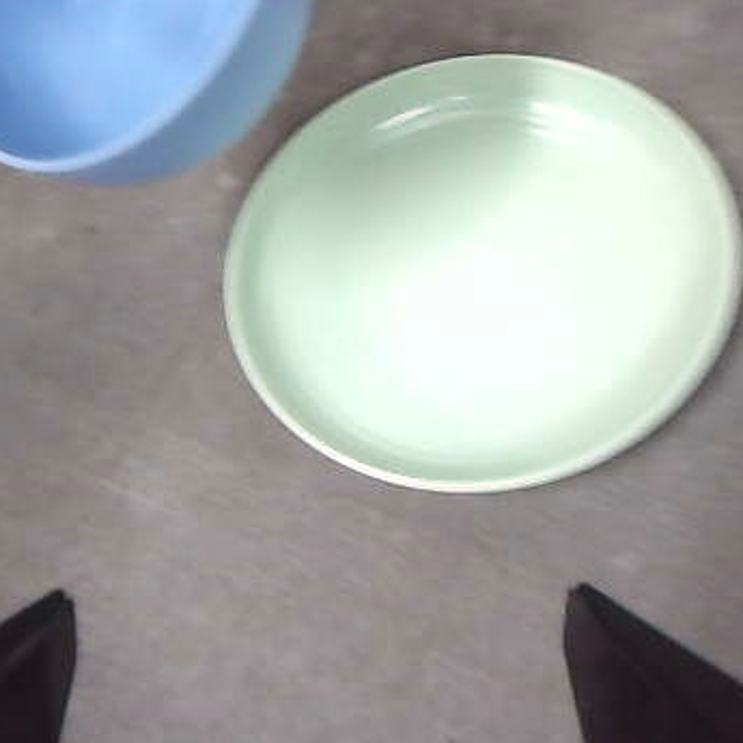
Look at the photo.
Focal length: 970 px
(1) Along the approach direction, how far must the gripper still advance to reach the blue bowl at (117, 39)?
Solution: 29 centimeters.
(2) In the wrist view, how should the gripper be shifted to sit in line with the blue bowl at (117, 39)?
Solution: 8 centimeters to the left; 6 centimeters up.
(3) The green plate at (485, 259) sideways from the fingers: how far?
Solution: 7 centimeters to the right.
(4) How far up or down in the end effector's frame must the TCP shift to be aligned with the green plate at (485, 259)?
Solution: 3 centimeters down.
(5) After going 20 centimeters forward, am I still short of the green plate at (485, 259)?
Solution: Yes.
